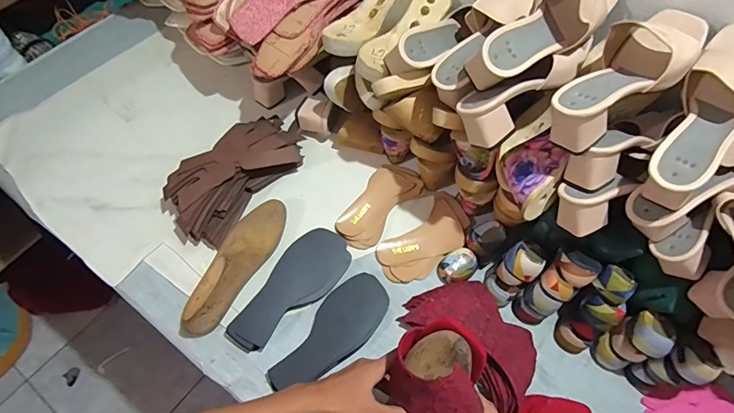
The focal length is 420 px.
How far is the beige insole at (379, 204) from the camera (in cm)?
74.9
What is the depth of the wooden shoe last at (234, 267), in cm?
65.4
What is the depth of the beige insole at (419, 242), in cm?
73.1
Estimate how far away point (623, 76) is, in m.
0.466
